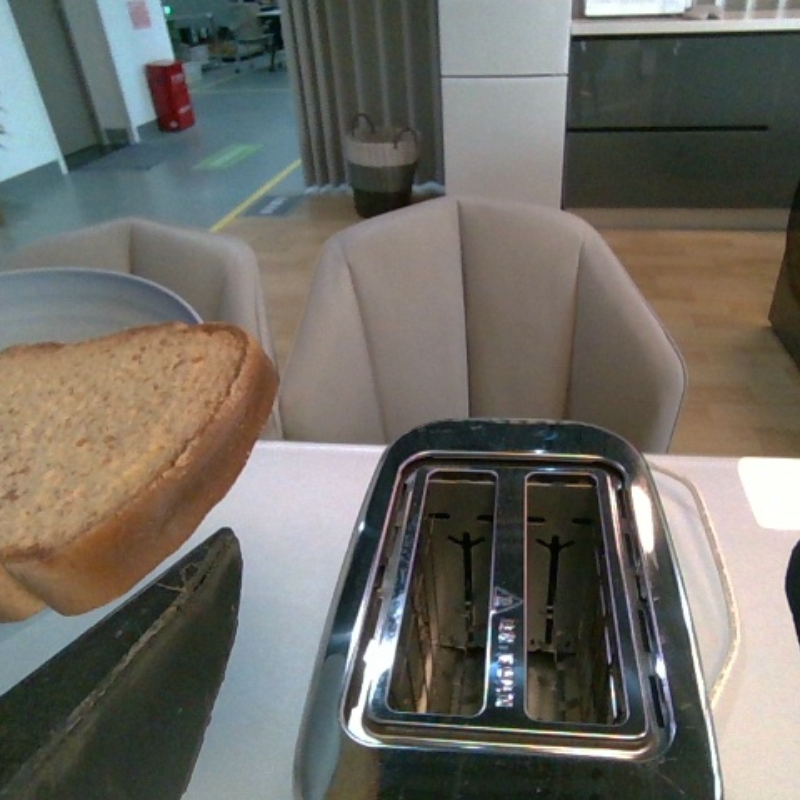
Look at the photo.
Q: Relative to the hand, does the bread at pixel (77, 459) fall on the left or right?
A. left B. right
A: A
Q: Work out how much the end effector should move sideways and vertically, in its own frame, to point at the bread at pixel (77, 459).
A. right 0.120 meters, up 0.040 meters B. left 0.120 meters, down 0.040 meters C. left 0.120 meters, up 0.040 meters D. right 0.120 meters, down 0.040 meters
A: B
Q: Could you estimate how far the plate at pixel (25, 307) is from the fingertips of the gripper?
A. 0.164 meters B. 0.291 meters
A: B
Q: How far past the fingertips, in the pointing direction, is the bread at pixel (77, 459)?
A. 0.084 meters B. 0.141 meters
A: A
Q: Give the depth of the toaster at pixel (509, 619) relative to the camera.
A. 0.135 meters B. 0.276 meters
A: B
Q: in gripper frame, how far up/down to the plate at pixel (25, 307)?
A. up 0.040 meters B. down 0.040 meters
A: B
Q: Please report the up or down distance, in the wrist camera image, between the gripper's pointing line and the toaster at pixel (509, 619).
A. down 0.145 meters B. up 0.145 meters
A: A
